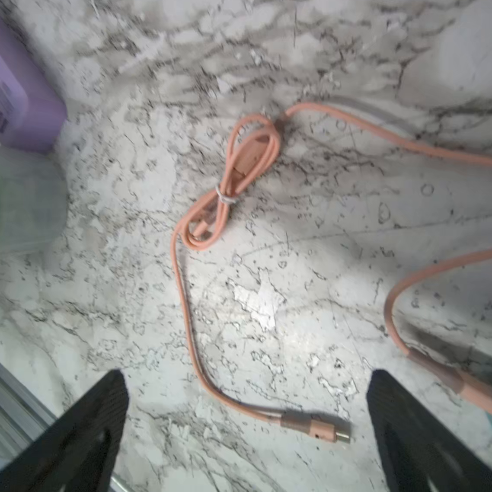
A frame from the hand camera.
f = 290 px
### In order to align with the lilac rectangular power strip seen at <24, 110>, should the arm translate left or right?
left

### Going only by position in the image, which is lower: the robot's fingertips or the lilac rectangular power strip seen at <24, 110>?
the robot's fingertips

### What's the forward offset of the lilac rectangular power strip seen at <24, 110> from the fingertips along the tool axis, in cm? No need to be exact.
17

